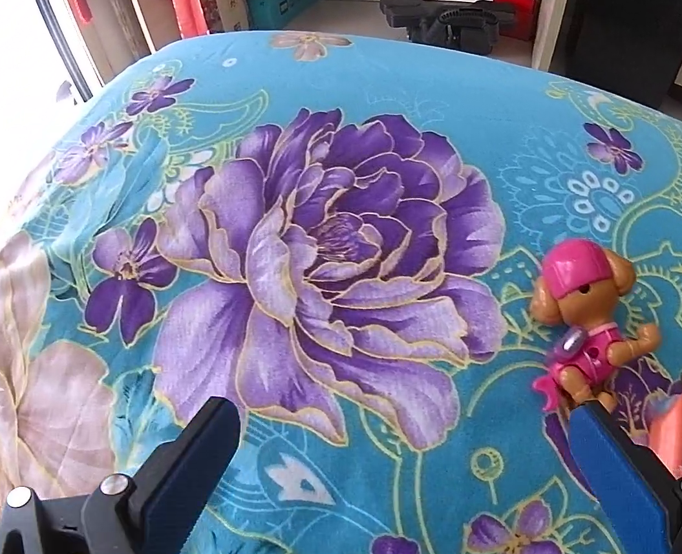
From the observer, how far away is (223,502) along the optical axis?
14.4 cm

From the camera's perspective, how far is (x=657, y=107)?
83.7cm

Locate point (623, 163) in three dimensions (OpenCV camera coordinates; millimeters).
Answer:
(178, -76, 200)

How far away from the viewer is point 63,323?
194 millimetres

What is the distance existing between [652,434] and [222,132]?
309mm

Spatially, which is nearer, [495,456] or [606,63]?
[495,456]

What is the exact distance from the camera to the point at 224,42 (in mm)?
336

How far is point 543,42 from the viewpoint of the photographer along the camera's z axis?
0.698 meters

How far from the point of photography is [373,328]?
0.176 metres

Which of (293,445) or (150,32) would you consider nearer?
(293,445)

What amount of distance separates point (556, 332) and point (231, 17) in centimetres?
134.5

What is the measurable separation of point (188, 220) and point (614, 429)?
0.224 metres

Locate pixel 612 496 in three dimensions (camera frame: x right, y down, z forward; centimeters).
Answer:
(6.4, 5.4, 6.9)

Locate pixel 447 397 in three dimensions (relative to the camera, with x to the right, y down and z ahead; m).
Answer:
(0.043, 0.050, 0.154)

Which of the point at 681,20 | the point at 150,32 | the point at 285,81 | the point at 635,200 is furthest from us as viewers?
the point at 150,32

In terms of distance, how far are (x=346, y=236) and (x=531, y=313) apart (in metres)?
0.099

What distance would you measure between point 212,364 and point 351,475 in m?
0.080

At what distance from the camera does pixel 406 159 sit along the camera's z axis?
22.3 cm

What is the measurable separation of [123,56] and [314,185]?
4.547 ft

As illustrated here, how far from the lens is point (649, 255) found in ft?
0.560

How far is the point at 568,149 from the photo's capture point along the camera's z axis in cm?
21.1

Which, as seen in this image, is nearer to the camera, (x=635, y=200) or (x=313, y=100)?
(x=635, y=200)

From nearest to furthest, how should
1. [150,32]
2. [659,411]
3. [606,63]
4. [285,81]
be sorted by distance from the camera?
[659,411] < [285,81] < [606,63] < [150,32]
